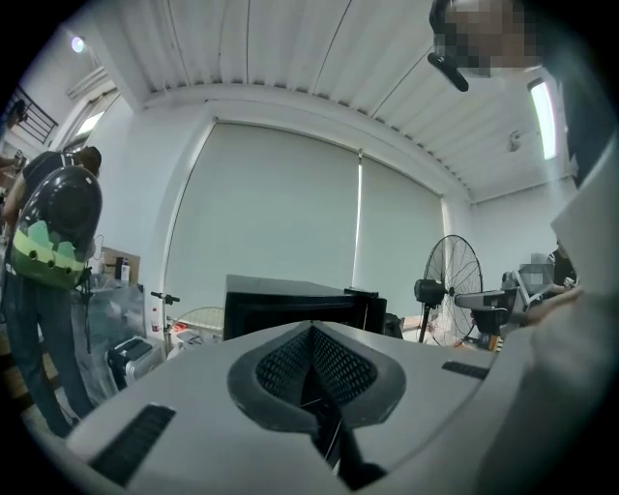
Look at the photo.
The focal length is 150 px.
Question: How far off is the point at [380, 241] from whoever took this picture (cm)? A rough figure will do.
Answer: 159 centimeters.

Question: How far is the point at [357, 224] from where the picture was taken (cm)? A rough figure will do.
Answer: 153 centimeters.

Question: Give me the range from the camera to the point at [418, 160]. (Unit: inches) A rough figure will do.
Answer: 64 inches.

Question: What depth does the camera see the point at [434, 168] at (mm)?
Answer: 1671 millimeters.

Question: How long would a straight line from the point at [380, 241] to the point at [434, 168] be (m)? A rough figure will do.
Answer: 1.58 meters.

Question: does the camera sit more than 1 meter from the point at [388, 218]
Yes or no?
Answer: Yes.

